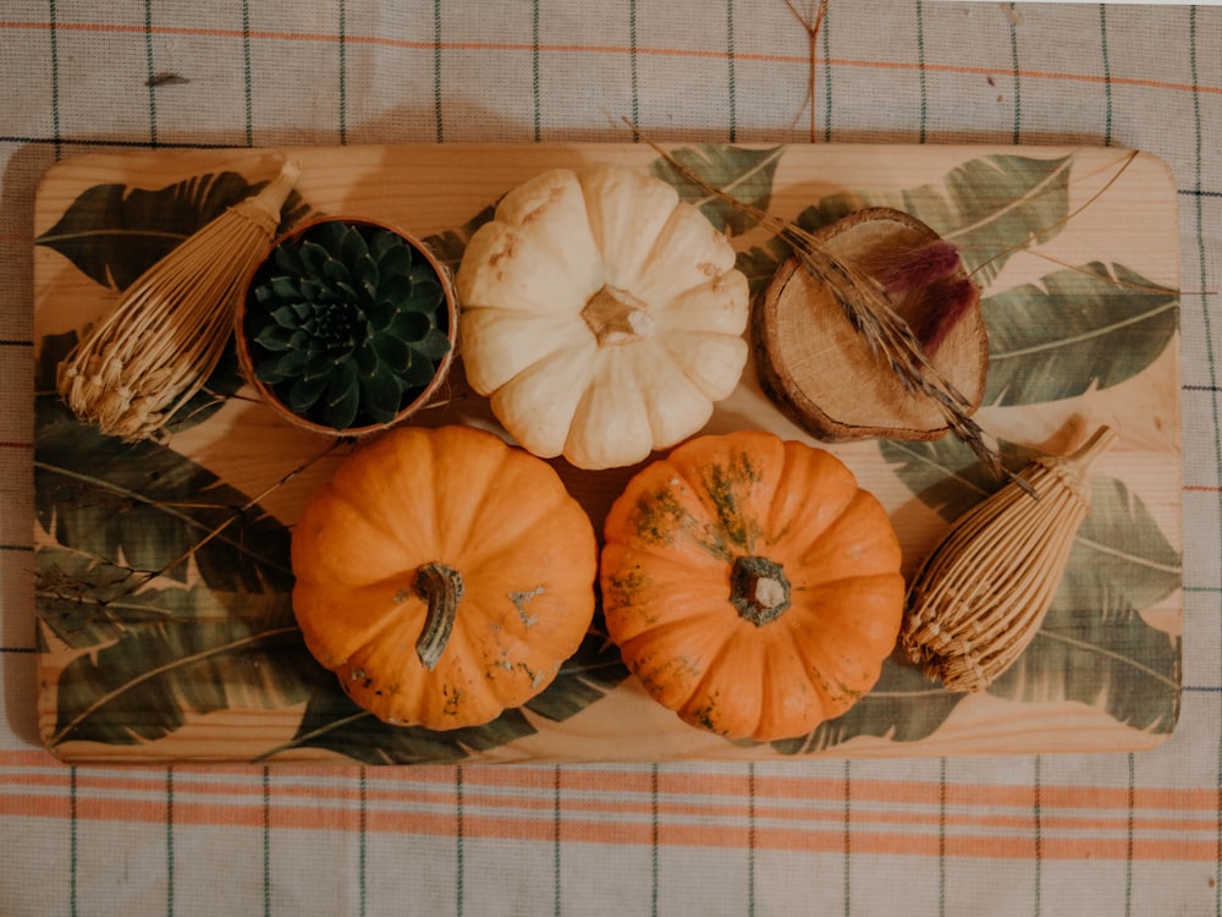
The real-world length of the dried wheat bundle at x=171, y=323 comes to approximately 4.1 inches.
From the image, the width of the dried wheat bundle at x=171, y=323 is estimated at 1.5 inches.
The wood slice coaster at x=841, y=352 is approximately 2.9 inches in width.
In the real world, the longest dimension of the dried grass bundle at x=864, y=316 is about 6.4 inches.
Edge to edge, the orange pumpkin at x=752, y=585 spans 3.7 inches.
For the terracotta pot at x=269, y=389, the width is 2.5 inches.
